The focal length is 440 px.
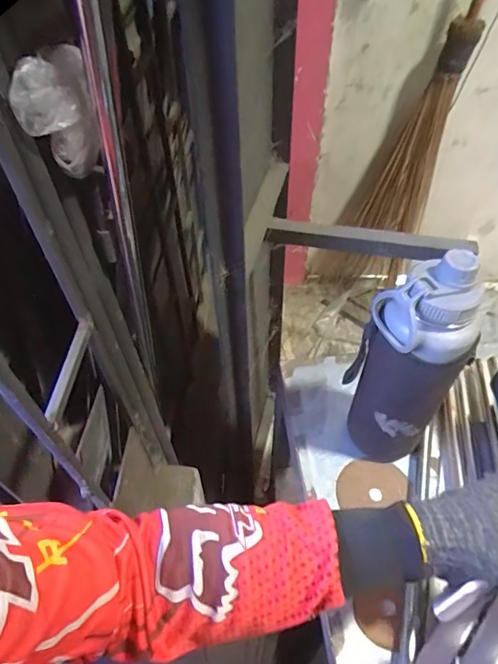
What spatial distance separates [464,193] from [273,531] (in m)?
1.19

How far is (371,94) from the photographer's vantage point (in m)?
1.04

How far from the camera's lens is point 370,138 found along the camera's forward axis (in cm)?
114.5

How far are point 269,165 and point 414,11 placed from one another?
57.8cm

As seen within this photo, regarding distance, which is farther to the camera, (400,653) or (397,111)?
(397,111)

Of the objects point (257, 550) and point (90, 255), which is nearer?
point (257, 550)

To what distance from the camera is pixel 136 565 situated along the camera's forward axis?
316 mm

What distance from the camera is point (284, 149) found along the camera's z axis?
0.68 meters

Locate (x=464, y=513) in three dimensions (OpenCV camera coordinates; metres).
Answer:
(0.159, 0.134, 0.325)

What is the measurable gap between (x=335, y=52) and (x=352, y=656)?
3.668ft

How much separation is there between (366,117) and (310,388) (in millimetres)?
786

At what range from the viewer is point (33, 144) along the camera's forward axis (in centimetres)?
32.2

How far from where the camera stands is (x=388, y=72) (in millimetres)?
1029

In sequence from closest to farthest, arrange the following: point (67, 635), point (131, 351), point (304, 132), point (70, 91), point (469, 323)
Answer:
point (67, 635), point (70, 91), point (469, 323), point (131, 351), point (304, 132)

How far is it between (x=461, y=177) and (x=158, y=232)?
89.3cm

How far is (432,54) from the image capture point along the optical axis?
98.9cm

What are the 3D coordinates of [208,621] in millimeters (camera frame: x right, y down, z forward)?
(-30, 215, 328)

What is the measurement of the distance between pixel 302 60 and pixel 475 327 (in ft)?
2.72

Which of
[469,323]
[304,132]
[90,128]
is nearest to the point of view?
[90,128]

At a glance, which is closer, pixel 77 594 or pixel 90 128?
pixel 77 594

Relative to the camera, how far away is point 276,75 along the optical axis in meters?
0.59

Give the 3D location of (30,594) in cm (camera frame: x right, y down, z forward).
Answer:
(-12.4, 15.0, 25.3)

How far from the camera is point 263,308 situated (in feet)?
2.80
